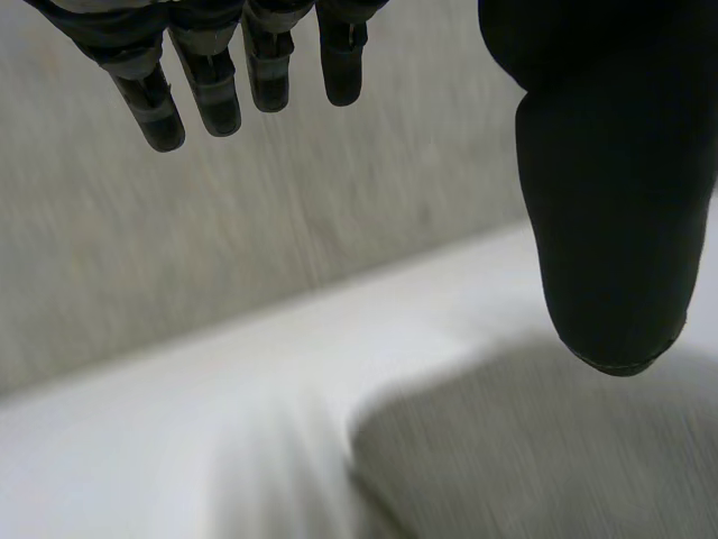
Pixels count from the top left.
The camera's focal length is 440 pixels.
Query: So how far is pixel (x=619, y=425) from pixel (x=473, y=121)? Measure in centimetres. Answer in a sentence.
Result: A string stretched from pixel (x=619, y=425) to pixel (x=473, y=121) would measure 54.4 cm.
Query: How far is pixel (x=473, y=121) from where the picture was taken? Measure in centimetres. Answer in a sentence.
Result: Pixel (x=473, y=121) is at a depth of 75.2 cm.
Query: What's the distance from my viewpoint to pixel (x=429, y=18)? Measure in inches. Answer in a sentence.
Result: Relative to the camera, pixel (x=429, y=18) sits at a depth of 27.2 in.
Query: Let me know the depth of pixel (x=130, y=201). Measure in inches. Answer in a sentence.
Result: The camera sees pixel (x=130, y=201) at a depth of 23.7 in.
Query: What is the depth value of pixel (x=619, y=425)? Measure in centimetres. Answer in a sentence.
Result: Pixel (x=619, y=425) sits 37.5 cm from the camera.
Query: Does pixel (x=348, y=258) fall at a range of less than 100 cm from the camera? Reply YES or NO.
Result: YES
